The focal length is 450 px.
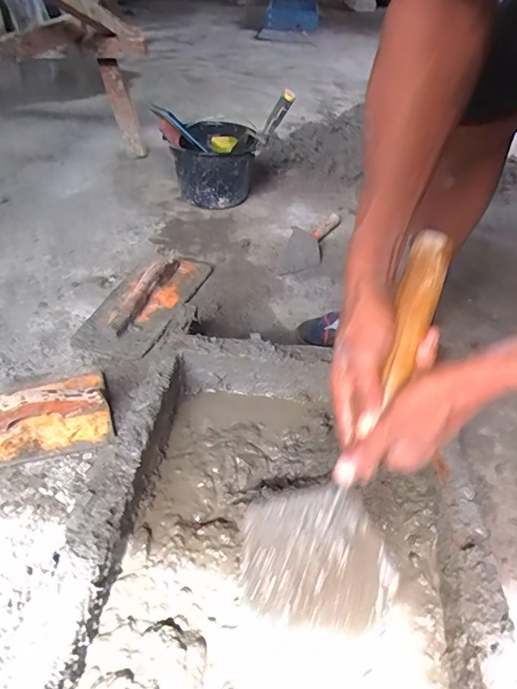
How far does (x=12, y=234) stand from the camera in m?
1.138

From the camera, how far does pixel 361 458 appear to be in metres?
0.341

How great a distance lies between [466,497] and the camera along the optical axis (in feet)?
1.725

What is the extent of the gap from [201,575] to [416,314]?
36.3cm

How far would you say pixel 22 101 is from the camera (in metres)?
2.030

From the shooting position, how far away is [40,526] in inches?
23.21

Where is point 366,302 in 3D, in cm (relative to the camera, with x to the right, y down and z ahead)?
(8.7, -3.4, 36.0)

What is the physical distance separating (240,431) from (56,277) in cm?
62.9

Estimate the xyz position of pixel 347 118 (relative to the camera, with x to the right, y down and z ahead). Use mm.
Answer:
(291, -739, 1466)

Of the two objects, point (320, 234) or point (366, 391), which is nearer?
point (366, 391)

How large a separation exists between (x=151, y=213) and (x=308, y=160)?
1.925 ft

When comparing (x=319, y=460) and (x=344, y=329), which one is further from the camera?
(x=319, y=460)

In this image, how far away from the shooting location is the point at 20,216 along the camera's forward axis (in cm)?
121.9

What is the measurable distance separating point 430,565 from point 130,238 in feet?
3.195

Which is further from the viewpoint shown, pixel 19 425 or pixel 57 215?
pixel 57 215

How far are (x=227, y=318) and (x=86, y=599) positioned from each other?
0.587 meters

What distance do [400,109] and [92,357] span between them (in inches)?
26.02

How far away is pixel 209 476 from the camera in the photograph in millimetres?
605

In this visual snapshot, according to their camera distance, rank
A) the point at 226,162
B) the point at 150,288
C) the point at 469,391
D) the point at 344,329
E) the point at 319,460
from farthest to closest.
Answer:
the point at 226,162 > the point at 150,288 > the point at 319,460 > the point at 344,329 > the point at 469,391

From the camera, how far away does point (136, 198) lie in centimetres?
132.0

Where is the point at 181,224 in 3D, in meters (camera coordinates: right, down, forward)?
(-0.207, -0.324, 1.212)

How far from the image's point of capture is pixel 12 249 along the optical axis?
109.3 centimetres

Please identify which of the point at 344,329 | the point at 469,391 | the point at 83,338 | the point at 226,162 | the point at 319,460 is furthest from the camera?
the point at 226,162
